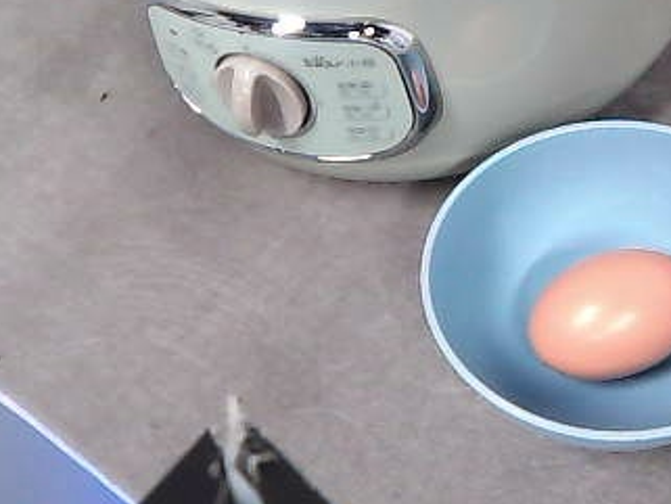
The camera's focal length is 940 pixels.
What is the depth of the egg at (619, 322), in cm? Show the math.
Real span ≈ 4.2 cm
Edges: (588, 259), (643, 370)
Span in pixels = √((643 − 588)² + (370 − 259)²) = 124 px
Distance from the camera = focal length × real span ÷ span in pixels = 940 × 4.2 ÷ 124 = 31.8 cm
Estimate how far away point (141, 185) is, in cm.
46.4
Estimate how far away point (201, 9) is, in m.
0.331
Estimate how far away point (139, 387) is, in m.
0.409
